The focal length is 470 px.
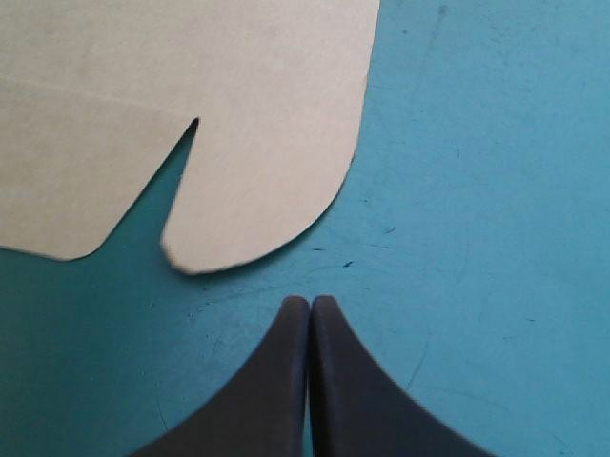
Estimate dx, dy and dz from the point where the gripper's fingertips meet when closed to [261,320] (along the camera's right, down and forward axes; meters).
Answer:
(-0.024, 0.028, 0.127)

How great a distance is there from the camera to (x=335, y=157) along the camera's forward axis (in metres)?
0.294

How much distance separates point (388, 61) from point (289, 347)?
27.7 centimetres

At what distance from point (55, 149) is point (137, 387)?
0.147m

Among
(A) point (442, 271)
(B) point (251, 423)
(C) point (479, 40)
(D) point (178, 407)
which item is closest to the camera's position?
(B) point (251, 423)

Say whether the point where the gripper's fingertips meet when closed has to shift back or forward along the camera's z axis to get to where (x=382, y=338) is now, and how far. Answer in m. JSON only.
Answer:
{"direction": "forward", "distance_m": 0.127}

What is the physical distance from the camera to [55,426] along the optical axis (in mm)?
222

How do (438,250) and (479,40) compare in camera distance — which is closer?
(438,250)

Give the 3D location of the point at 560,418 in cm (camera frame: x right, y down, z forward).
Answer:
(13.1, 10.8, 24.1)

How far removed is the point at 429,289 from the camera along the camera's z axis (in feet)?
0.864

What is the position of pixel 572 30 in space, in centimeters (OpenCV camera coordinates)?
(20.1, -13.1, 35.5)

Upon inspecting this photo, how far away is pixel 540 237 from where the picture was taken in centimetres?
28.3

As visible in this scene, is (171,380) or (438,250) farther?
(438,250)

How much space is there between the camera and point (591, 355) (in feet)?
0.841

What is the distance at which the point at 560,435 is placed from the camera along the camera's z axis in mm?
238

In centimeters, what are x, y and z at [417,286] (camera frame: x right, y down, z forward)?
(6.4, 4.5, 26.4)

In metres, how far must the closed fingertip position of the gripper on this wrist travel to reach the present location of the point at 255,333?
0.132

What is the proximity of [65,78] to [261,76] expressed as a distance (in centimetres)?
12.5

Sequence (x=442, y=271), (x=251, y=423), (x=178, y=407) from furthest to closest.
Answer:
1. (x=442, y=271)
2. (x=178, y=407)
3. (x=251, y=423)

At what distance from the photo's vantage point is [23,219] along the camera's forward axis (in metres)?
0.263

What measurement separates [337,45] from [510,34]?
0.129 m

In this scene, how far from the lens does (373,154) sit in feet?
0.974

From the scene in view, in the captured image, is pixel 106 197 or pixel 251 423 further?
pixel 106 197

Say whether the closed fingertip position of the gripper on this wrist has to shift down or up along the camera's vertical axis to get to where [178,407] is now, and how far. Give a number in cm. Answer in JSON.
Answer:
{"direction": "down", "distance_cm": 6.5}

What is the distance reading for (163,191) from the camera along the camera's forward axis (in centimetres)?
27.6

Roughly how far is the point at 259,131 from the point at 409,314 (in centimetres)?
14.3

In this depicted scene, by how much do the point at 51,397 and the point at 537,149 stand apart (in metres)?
0.312
